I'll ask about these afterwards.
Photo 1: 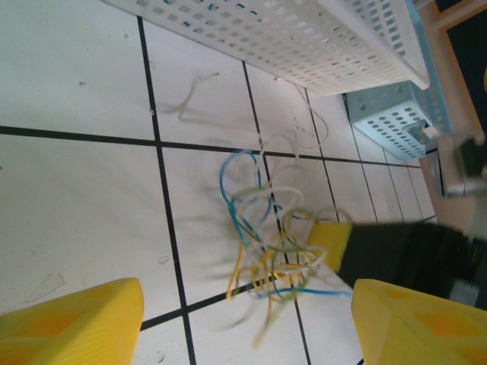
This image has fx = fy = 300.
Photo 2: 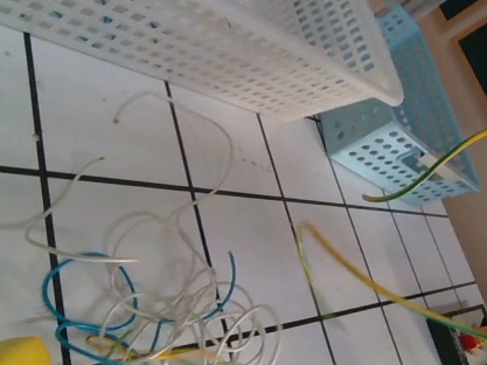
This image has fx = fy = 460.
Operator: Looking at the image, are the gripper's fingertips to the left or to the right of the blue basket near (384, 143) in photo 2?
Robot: left
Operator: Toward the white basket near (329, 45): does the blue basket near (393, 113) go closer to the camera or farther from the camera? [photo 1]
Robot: closer
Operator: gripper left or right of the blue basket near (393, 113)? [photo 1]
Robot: left
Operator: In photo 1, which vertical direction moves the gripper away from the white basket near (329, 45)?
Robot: down
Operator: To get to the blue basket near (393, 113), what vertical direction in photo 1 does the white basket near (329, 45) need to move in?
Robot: down
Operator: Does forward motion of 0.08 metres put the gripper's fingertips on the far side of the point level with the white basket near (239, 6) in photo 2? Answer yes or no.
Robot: no
